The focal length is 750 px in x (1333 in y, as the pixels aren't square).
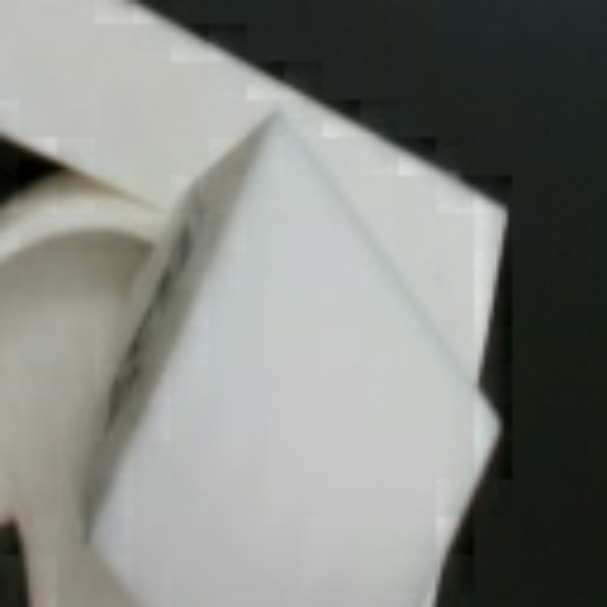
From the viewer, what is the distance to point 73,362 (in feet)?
0.549

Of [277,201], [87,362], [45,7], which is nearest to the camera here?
[277,201]

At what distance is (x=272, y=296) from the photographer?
85mm

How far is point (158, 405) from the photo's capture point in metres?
0.085

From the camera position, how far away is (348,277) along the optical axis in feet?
0.284

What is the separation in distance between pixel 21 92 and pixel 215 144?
3.7cm

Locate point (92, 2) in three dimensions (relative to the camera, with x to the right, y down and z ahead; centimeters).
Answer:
(-4.0, -3.2, 13.9)

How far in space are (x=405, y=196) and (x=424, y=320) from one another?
2.79 inches

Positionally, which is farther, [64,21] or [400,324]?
[64,21]

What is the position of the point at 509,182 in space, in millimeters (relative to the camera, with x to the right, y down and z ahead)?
(54, -18, 197)

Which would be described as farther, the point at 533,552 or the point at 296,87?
the point at 533,552

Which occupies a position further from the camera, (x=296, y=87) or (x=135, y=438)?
(x=296, y=87)

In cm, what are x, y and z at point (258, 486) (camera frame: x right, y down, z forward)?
(-0.5, 1.2, 8.7)

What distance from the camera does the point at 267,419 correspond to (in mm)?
87

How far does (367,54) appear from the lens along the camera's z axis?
7.24 inches

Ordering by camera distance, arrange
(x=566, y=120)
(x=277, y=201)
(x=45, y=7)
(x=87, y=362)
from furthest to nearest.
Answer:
1. (x=566, y=120)
2. (x=87, y=362)
3. (x=45, y=7)
4. (x=277, y=201)

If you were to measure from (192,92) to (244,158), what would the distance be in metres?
0.061

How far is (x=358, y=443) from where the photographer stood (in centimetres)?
8.9

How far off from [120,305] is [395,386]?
92mm

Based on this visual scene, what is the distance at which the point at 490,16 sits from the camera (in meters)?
0.190

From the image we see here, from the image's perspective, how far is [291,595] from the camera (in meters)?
0.090

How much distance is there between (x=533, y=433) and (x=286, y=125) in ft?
0.472
